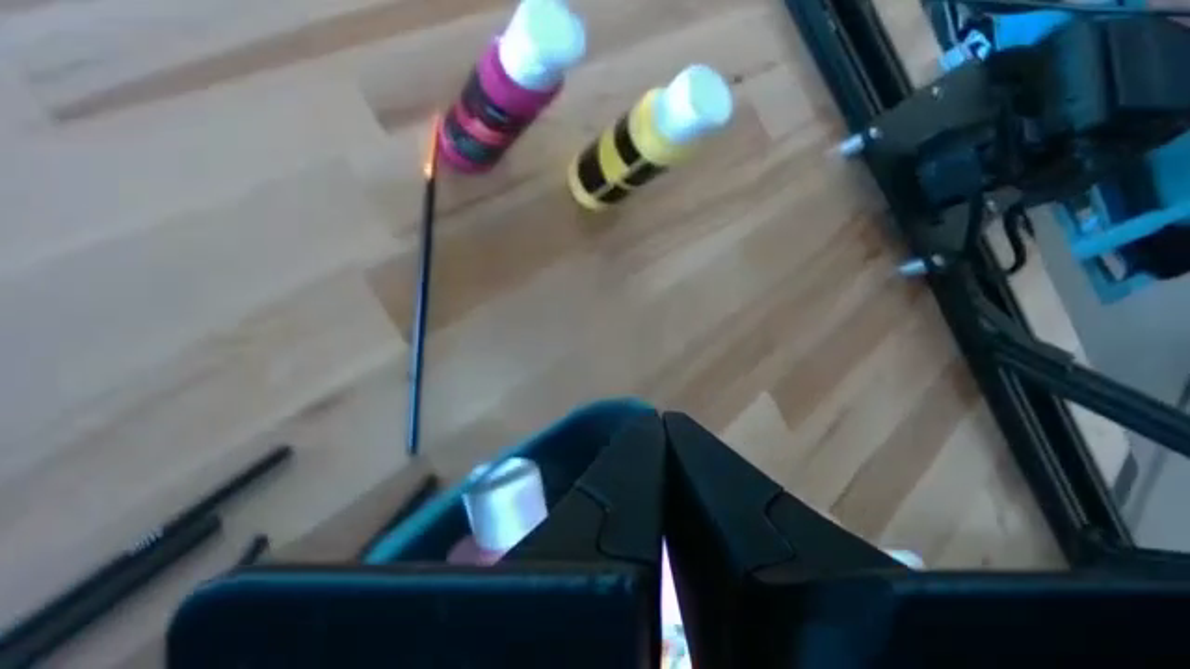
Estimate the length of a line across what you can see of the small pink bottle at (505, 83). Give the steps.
Actual span ≈ 3.1 cm
Endpoints: (476, 63), (541, 109)
Span in the image = √((541 - 476)² + (109 - 63)²) = 80 px
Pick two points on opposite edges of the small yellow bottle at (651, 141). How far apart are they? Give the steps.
Actual span ≈ 3.0 cm
Endpoints: (628, 111), (669, 164)
Span in the image = √((669 - 628)² + (164 - 111)²) = 67 px
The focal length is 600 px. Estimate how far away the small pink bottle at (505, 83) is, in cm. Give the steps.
Depth = focal length · actual span / span in the image = 600 · 3.1 / 80 = 23.2 cm
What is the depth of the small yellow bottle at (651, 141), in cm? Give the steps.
Depth = focal length · actual span / span in the image = 600 · 3.0 / 67 = 26.9 cm
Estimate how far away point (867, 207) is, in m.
0.46
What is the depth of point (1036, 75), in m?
0.37
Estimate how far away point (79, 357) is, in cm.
21.2
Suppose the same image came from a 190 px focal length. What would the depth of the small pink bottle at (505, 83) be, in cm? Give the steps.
Depth = focal length · actual span / span in the image = 190 · 3.1 / 80 = 7.4 cm
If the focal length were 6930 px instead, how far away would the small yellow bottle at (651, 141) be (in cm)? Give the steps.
Depth = focal length · actual span / span in the image = 6930 · 3.0 / 67 = 310.3 cm
